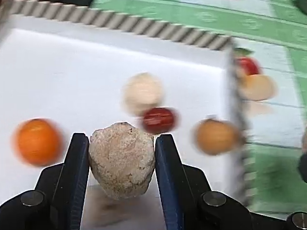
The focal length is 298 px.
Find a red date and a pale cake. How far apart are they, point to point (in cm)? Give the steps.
Red date: pixel (159, 120), depth ≈ 21.0 cm
Pale cake: pixel (142, 93), depth ≈ 22.2 cm
Difference in the image plane ≈ 2.2 cm
Depth difference = 22.2 - 21.0 = 1.2 cm
Total distance = sqrt(difference in the image plane^2 + depth difference^2) = sqrt(2.2^2 + 1.2^2) = 2.5 cm
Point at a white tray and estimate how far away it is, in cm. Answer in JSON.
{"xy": [47, 67], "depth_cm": 25.9}
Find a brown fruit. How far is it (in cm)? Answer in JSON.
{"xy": [216, 137], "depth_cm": 19.4}
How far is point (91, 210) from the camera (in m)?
0.171
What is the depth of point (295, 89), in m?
0.259
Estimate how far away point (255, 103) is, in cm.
24.7
